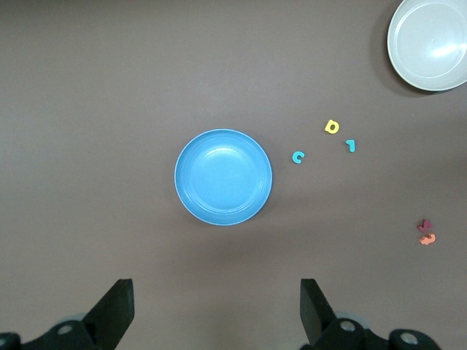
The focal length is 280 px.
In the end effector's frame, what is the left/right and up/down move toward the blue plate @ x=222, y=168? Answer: 1.7 cm left; 4.6 cm up
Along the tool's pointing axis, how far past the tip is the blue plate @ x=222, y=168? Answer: approx. 43.0 cm
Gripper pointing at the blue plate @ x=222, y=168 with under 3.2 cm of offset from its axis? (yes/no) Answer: no
